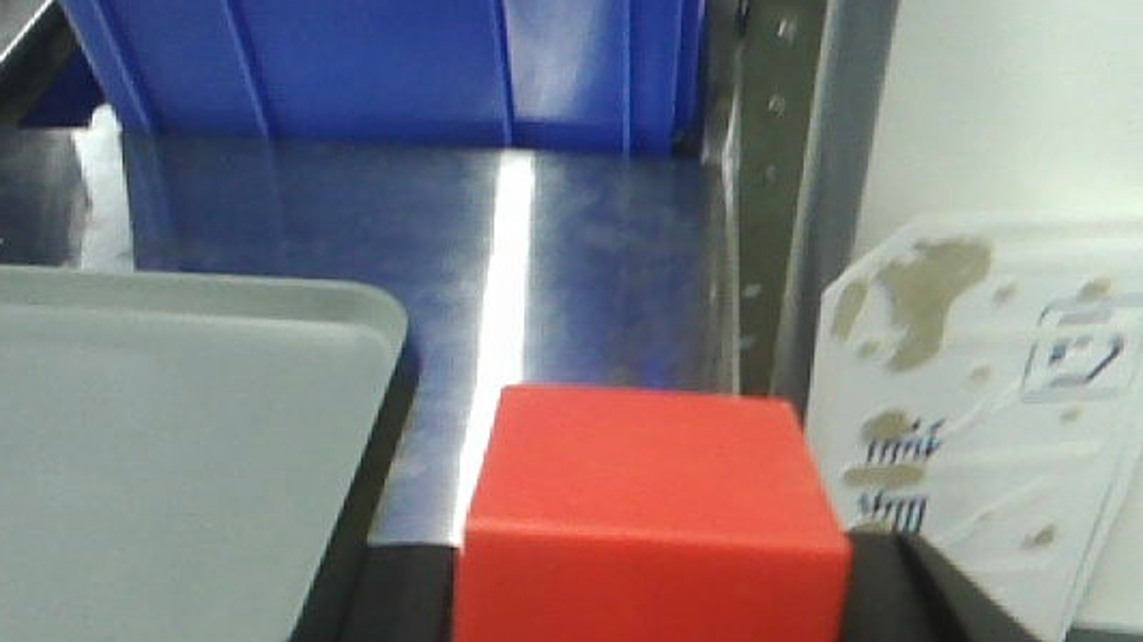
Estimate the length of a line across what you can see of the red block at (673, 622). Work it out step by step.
True size ≈ 3.3 cm
Edge pixels: (455, 609), (837, 633)
Size in the image = √((837 - 455)² + (633 - 609)²) = 383 px
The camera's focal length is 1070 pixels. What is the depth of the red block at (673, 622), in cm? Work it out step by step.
Distance = focal length × true size / size in the image = 1070 × 3.3 / 383 = 9.2 cm
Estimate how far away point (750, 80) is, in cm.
68.6
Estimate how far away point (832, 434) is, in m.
0.926
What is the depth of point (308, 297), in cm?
44.8
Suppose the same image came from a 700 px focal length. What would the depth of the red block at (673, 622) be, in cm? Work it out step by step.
Distance = focal length × true size / size in the image = 700 × 3.3 / 383 = 6.0 cm
